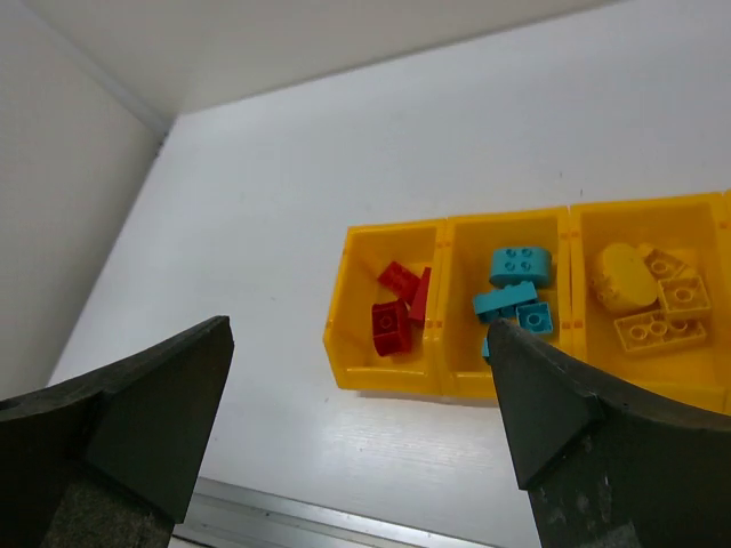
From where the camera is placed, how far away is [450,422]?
455mm

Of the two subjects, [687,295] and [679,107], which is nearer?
[687,295]

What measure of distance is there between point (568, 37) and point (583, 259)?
0.41 meters

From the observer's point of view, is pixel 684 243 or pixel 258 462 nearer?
pixel 684 243

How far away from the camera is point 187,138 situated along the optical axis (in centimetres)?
93.6

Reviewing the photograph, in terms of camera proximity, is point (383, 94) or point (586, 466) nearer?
point (586, 466)

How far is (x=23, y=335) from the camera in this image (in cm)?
77.4

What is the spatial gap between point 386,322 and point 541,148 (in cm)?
29.6

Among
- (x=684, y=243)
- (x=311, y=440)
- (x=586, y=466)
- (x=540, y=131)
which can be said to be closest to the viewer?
(x=586, y=466)

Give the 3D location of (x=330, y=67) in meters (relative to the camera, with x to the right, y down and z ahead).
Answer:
(-0.082, -0.372, 0.817)

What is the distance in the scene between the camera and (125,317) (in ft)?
2.45

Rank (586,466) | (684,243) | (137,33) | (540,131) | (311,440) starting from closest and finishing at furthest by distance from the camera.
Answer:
(586,466) < (684,243) < (311,440) < (540,131) < (137,33)

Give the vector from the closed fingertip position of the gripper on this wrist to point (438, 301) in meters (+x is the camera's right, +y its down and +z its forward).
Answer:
(0.066, 0.011, 0.286)

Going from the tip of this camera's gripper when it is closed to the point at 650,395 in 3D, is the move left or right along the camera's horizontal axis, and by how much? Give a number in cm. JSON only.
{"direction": "right", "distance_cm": 5.8}

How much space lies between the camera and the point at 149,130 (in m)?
1.02

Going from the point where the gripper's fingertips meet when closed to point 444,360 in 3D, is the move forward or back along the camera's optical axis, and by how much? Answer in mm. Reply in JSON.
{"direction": "forward", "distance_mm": 269}

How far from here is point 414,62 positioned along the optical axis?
743mm

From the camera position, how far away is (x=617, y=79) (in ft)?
1.85

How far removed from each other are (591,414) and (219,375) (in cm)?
10.6

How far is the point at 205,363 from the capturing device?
0.13 meters

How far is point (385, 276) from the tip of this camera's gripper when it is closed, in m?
0.39

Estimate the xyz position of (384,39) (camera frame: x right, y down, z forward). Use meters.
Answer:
(0.015, -0.387, 0.746)

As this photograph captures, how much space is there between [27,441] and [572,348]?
368mm

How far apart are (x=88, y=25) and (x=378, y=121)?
0.59 meters

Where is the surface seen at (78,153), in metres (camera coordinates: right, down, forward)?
(-0.589, -0.232, 0.878)

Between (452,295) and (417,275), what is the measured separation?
0.11 meters

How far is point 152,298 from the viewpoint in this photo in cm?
73.9
